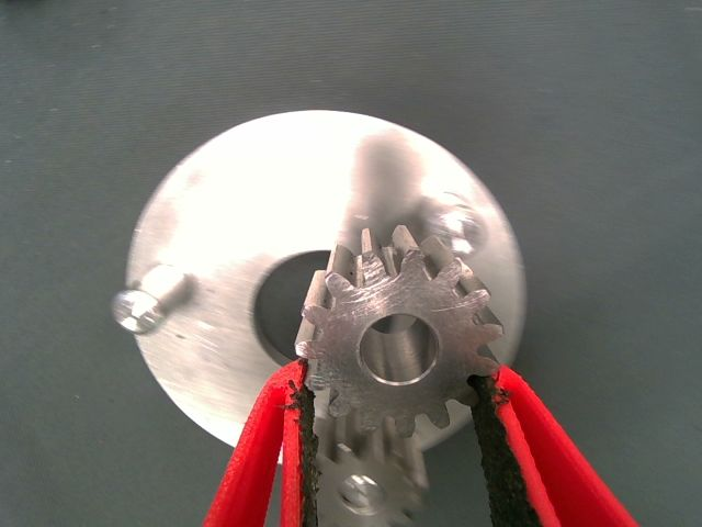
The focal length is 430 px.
Tell me if the spot at pixel column 616, row 53 is farther away than the spot at pixel column 304, row 395. Yes or no? Yes
please estimate depth for the spot at pixel column 239, row 55
[millimeters] 126
What's the z-distance of the spot at pixel column 625, row 165 from the camera? [millimeters] 136
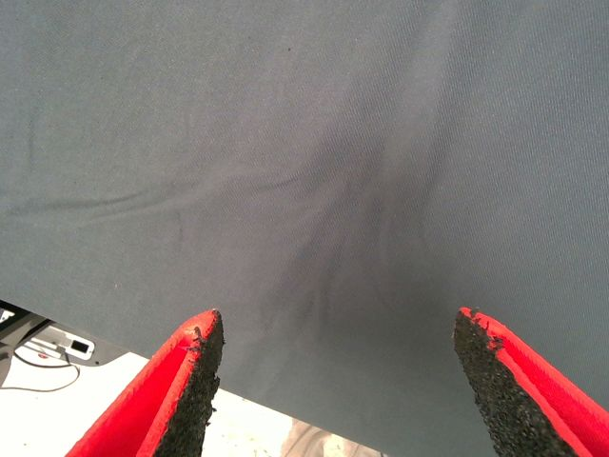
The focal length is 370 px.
Tell me if the spot at pixel column 195, row 327 is farther away than the spot at pixel column 29, row 96. Yes or no? No
please estimate depth for the spot at pixel column 517, row 275
[millimeters] 211
What's the z-distance of the spot at pixel column 147, row 416 from the camera? [millimeters] 67
